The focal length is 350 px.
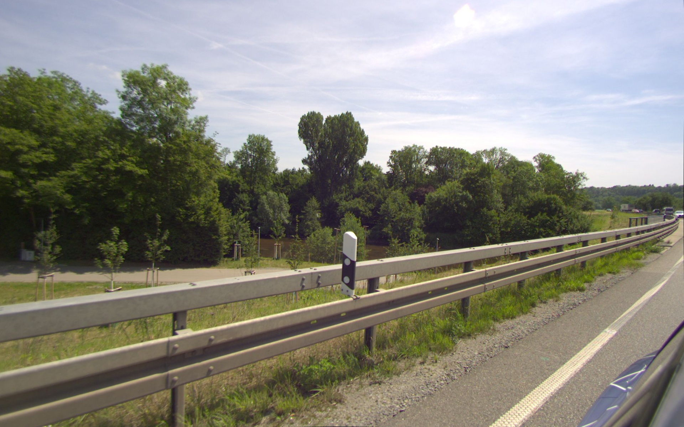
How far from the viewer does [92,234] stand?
3391cm

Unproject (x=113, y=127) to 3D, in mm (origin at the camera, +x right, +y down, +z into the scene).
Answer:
(-21382, -7497, 33684)

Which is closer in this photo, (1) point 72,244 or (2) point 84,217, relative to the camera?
(2) point 84,217

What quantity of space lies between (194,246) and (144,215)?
5.39 meters

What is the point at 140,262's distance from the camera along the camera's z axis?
1364 inches

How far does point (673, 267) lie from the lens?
968 cm

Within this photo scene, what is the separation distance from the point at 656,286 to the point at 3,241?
48.0m

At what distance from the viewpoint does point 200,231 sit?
3839 centimetres

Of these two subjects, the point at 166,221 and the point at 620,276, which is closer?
the point at 620,276

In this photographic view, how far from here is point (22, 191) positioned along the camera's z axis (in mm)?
32127

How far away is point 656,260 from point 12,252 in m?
47.1

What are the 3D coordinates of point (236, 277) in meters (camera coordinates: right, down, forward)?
(-9.15, 5.94, 32.08)

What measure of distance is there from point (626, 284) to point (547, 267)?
256cm

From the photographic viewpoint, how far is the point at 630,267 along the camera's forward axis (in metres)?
9.74

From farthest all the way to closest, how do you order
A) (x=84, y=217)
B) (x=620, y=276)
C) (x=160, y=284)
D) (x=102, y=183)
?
(x=102, y=183), (x=84, y=217), (x=160, y=284), (x=620, y=276)

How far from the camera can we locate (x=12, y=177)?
94.4 ft

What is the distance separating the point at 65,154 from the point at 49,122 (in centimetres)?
330

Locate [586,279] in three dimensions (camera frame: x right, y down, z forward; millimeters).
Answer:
(5424, 1465, 7706)

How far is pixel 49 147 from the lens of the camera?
31575 millimetres

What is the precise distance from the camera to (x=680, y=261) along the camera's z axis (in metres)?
10.8

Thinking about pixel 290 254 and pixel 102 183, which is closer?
pixel 290 254

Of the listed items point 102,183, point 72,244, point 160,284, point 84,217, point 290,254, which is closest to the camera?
point 290,254

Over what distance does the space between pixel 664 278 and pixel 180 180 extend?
112 ft
